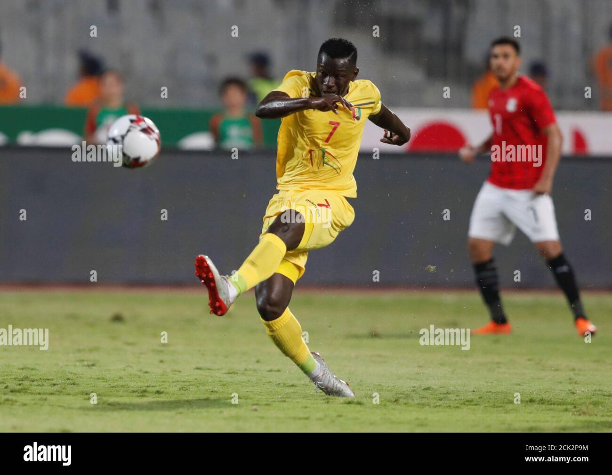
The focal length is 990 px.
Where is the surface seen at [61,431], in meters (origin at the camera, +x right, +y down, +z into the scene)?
(-1.09, 0.87, 4.43)

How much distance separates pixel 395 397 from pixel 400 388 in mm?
365

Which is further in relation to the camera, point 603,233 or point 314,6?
point 314,6

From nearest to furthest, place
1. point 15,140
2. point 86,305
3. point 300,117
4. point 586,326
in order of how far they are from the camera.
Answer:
point 300,117
point 586,326
point 86,305
point 15,140

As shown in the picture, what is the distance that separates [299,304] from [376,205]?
144cm

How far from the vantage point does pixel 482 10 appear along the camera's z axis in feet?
48.1

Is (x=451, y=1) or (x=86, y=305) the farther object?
(x=451, y=1)

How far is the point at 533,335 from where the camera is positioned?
9.14 metres

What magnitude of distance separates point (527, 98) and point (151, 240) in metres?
5.05

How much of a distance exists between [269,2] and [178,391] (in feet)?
33.7

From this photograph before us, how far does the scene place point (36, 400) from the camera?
5.26m

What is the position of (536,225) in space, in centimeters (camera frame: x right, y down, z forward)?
(208, -11, 895)

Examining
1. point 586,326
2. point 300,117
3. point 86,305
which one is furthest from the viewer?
point 86,305

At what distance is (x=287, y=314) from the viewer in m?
5.52

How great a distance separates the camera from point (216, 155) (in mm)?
12148

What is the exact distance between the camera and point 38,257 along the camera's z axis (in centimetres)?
1191

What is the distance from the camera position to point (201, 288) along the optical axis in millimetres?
12320

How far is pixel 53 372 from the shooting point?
6.33 m

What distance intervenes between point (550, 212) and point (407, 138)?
3.33 m

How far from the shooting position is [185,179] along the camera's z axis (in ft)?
39.5

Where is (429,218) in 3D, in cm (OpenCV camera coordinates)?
(121, -19, 976)

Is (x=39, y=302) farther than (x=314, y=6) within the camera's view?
No

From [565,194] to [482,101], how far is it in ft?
8.73
